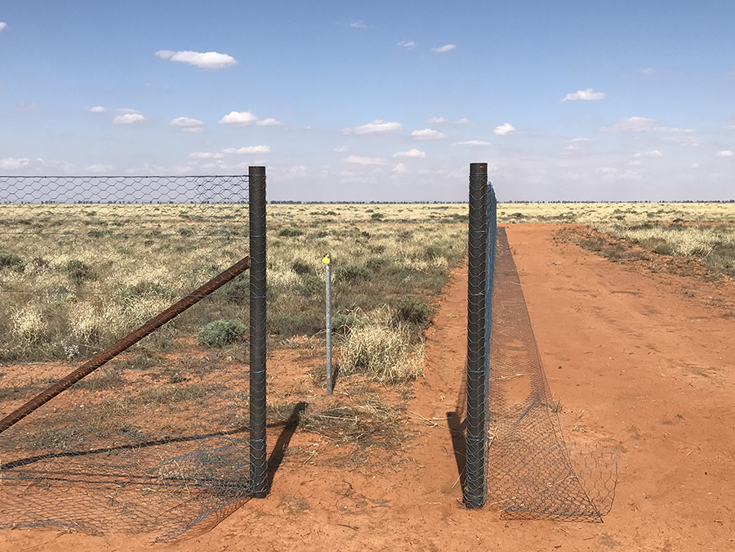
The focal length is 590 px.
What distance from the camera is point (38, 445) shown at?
524 centimetres

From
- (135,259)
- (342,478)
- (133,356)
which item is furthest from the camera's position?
(135,259)

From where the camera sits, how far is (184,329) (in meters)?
9.62

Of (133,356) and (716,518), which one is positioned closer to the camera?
(716,518)

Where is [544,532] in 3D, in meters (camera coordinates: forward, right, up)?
(3.87, 1.17, -1.70)

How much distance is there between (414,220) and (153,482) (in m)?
50.8

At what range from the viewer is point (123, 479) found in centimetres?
458

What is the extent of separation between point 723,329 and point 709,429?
16.5 feet

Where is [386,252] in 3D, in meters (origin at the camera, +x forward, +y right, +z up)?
(21.82, 0.72, 0.88)

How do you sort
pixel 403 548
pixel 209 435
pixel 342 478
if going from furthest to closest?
pixel 209 435 → pixel 342 478 → pixel 403 548

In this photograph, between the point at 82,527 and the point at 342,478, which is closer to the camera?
the point at 82,527

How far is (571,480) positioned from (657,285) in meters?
11.5

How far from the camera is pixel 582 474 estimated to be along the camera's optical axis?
4.72 metres

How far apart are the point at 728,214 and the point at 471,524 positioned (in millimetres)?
67950

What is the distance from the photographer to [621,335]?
9504 millimetres

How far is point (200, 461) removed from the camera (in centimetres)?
484

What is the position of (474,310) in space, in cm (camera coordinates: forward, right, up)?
(390, 72, -23)

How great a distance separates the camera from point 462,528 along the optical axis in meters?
3.91

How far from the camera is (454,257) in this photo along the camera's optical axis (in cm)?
2076

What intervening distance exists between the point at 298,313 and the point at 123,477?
19.7 ft

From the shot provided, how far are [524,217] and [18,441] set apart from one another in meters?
63.4

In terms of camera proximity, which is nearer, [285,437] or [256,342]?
[256,342]

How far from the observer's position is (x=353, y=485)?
452 cm
